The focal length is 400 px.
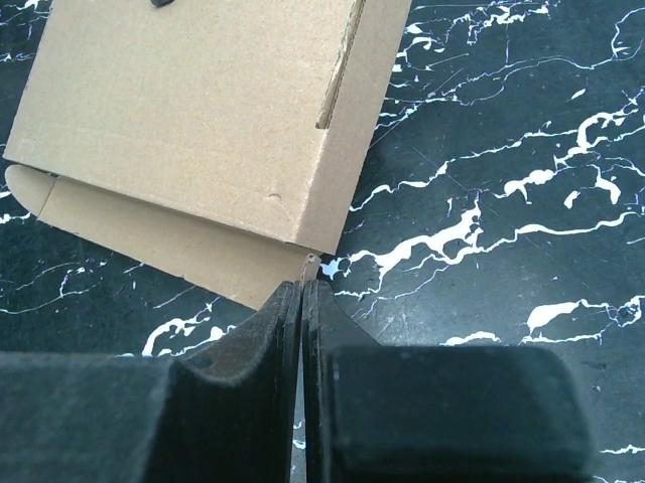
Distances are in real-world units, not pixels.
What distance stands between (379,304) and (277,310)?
100 mm

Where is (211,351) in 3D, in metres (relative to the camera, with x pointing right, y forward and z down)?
(-0.023, 0.083, 0.022)

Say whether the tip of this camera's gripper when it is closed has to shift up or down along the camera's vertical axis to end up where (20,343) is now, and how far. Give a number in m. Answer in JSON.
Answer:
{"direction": "down", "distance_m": 0.038}

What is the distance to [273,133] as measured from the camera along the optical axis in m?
0.145

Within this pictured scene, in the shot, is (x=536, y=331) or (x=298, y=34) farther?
(x=536, y=331)

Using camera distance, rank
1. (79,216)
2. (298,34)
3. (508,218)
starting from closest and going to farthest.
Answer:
(298,34) < (508,218) < (79,216)

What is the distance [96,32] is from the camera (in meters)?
0.203

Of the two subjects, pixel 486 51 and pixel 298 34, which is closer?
pixel 298 34

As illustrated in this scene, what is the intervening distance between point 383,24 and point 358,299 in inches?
4.91

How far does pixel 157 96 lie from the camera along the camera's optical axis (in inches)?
6.92

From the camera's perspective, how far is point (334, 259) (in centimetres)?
21.3

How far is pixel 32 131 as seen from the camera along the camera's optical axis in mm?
215

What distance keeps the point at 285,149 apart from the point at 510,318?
0.136 m

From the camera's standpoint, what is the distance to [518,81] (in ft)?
0.777

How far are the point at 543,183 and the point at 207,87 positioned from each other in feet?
0.584

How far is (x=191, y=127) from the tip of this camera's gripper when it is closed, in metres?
0.082

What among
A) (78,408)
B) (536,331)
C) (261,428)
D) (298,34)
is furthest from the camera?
(536,331)

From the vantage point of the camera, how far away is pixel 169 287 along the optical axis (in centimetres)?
21.9

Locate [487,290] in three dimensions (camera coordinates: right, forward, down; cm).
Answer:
(8.2, 19.8, 2.3)

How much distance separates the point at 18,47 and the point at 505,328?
0.388 meters

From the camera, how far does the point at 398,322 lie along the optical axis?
19.8 cm

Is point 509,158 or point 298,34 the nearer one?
point 298,34

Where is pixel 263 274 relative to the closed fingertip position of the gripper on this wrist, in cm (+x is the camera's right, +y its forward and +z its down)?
(-1.9, 3.0, -0.4)

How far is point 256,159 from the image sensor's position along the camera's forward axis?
146mm

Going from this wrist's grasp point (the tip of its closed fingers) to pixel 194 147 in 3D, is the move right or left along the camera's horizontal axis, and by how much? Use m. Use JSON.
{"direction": "left", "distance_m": 0.045}

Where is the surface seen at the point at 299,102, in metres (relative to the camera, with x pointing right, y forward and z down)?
(-0.008, 0.143, -0.052)
